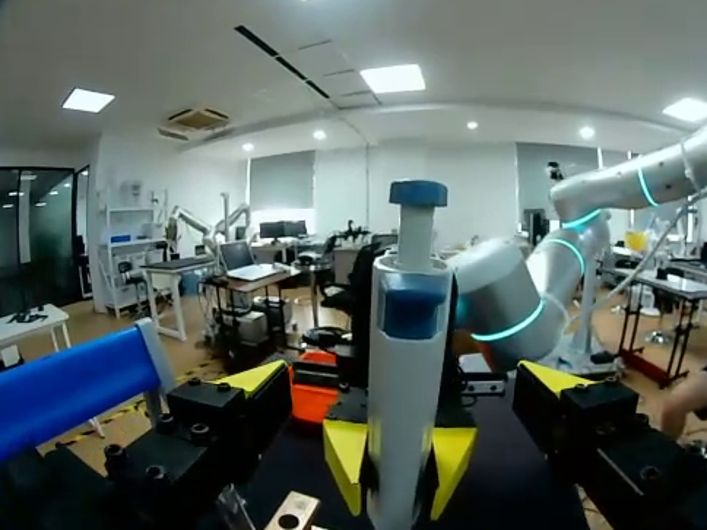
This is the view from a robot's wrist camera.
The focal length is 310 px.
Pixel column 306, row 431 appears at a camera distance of 0.51 m.
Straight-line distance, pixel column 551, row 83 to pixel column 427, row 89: 1.40 m.
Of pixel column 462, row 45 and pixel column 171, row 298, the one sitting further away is pixel column 171, row 298.
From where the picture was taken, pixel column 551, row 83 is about 2.32 m away.
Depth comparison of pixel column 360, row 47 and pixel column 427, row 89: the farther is pixel column 427, row 89.
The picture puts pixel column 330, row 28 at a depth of 1.87 m.
